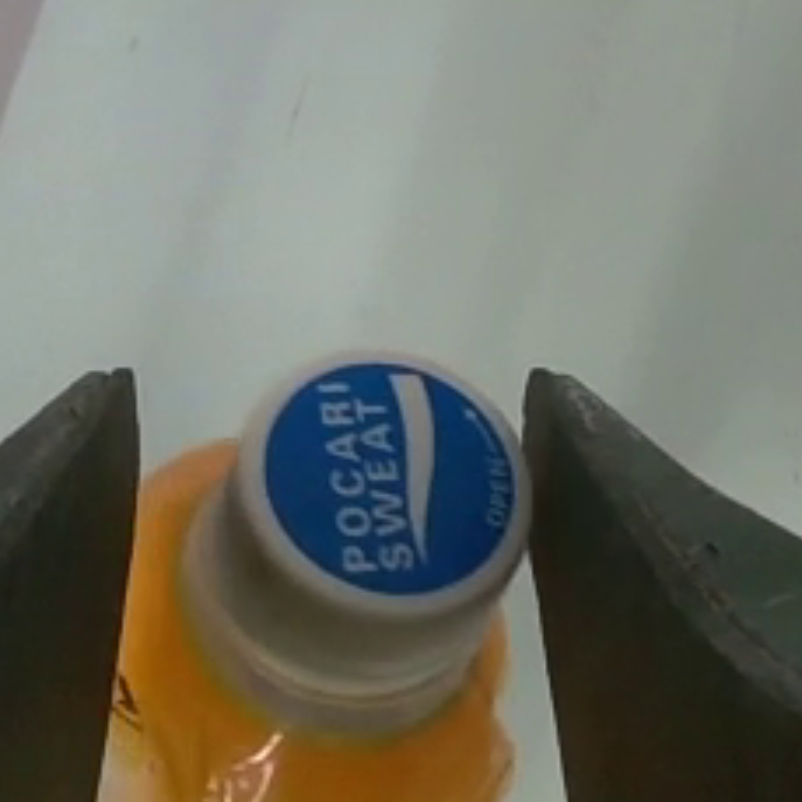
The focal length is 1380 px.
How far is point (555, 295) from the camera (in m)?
0.465
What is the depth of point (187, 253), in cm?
61.7
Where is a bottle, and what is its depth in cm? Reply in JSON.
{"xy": [302, 747], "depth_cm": 14.7}
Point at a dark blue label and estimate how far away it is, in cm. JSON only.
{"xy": [386, 467], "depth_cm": 13.7}
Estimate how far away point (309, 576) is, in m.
0.131
